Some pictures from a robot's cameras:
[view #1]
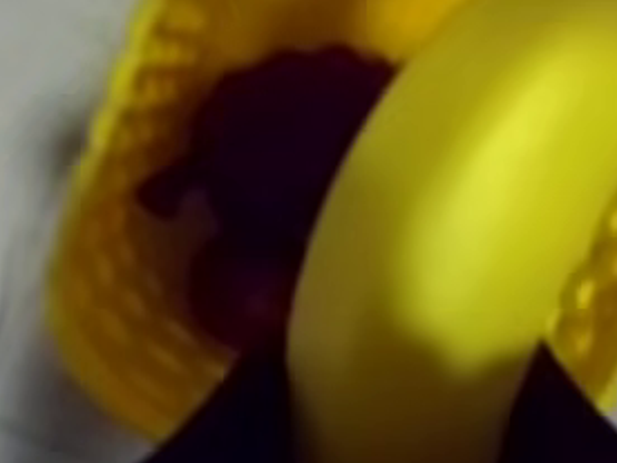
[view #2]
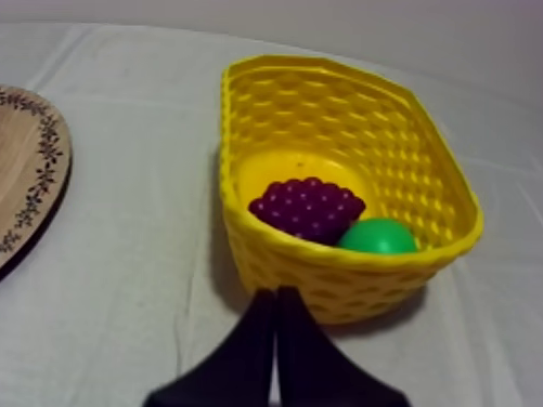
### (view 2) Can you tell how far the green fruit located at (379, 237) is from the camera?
around 0.282 m

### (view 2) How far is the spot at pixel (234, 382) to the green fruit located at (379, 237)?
around 0.227 m

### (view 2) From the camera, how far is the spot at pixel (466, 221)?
around 0.272 m

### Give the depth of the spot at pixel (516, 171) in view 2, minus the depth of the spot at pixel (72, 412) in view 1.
0.152 m

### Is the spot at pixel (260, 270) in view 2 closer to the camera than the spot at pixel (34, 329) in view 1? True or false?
true

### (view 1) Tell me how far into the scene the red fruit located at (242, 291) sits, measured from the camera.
around 0.294 m

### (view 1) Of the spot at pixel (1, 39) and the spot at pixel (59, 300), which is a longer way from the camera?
the spot at pixel (1, 39)

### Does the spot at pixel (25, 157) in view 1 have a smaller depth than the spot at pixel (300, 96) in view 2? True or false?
true

